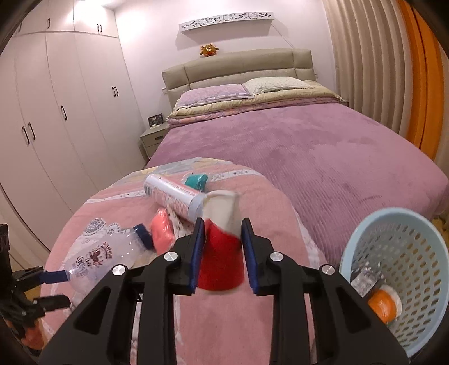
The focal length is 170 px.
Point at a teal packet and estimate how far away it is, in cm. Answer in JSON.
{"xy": [196, 180], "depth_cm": 29.7}
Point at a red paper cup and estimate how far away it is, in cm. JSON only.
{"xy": [220, 258], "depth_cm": 10.1}
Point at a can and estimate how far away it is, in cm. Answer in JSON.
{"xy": [175, 199], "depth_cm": 23.7}
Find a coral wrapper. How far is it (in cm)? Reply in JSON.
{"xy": [161, 233], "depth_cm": 21.5}
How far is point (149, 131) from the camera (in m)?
1.99
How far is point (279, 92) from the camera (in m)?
1.36
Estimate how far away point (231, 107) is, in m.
1.39
